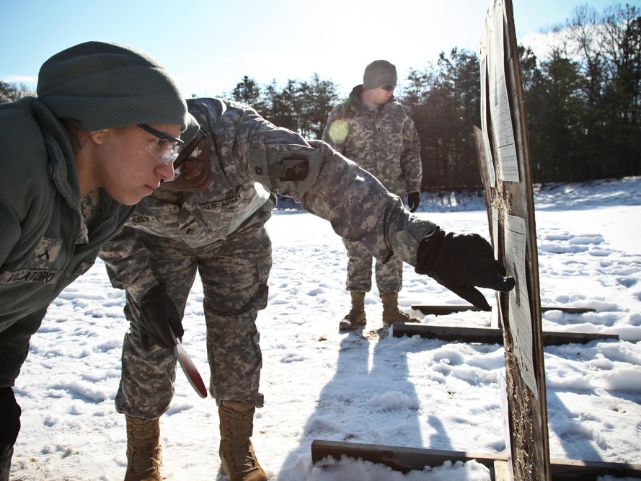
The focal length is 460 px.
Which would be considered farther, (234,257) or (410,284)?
(410,284)

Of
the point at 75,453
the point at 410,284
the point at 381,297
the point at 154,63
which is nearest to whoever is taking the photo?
the point at 154,63

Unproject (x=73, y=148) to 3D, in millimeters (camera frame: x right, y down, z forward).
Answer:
(-659, -245, 1225)

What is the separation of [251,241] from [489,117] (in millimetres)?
1180

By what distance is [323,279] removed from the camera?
212 inches

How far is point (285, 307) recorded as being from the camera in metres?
4.41

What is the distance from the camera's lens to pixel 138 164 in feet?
4.26

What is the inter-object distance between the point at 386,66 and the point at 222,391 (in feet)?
11.0

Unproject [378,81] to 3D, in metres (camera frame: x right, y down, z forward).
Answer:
(0.53, -1.47, 4.33)

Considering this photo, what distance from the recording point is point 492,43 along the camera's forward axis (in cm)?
128

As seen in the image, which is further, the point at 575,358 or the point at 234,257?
the point at 575,358

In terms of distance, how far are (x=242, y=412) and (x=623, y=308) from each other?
10.2 feet

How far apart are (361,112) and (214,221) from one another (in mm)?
2862

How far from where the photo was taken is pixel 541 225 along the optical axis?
822 cm

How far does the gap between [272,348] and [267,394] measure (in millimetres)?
682

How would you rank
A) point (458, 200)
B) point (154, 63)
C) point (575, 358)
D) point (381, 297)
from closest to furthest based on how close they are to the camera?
point (154, 63), point (575, 358), point (381, 297), point (458, 200)

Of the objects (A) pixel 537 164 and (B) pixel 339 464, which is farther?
(A) pixel 537 164

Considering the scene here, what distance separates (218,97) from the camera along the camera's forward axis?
83.2 inches

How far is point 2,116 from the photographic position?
99cm

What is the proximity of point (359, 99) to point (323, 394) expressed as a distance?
291 cm

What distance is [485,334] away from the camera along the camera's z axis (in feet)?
10.8

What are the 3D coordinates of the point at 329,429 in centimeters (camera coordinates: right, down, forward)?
(5, 96, 236)

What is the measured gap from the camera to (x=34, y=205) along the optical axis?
98 cm
